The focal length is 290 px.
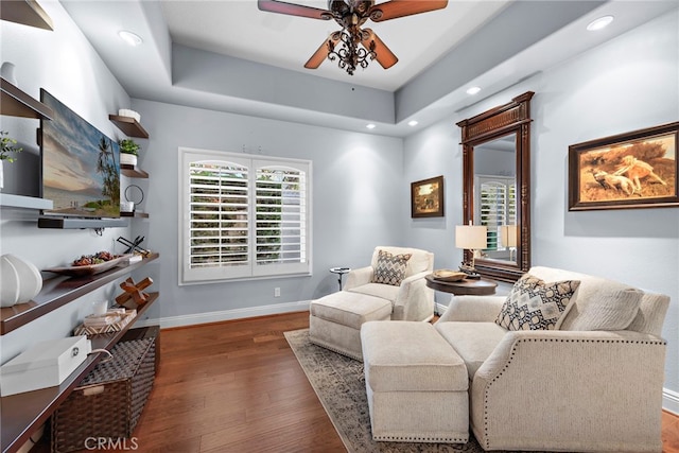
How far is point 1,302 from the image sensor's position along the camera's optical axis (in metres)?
1.12

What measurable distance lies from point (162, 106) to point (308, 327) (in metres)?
3.00

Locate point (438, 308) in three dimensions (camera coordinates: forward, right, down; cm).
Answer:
(376, 128, 106)

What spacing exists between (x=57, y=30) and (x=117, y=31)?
1.21ft

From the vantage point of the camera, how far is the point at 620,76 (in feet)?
6.90

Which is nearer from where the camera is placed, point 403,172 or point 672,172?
point 672,172

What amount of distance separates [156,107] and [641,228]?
14.8 ft

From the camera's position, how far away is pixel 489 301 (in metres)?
2.24

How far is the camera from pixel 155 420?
1799mm

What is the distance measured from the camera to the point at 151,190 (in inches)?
127

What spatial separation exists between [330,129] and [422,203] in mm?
1662

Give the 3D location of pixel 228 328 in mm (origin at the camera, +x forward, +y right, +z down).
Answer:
(3340, -1273, 1170)

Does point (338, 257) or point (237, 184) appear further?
point (338, 257)

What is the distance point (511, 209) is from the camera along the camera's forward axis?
9.43ft

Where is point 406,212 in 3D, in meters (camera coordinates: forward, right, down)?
(4.49, 1.04, -0.21)

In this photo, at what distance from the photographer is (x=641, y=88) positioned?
199 centimetres

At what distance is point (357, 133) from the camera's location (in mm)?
4281

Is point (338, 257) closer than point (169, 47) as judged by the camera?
No

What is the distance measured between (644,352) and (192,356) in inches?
124

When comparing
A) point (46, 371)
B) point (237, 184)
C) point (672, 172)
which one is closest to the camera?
point (46, 371)

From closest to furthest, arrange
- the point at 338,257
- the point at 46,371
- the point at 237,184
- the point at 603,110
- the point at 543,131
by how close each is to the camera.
the point at 46,371 < the point at 603,110 < the point at 543,131 < the point at 237,184 < the point at 338,257

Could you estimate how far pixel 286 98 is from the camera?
11.0ft

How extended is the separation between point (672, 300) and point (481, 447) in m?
1.59
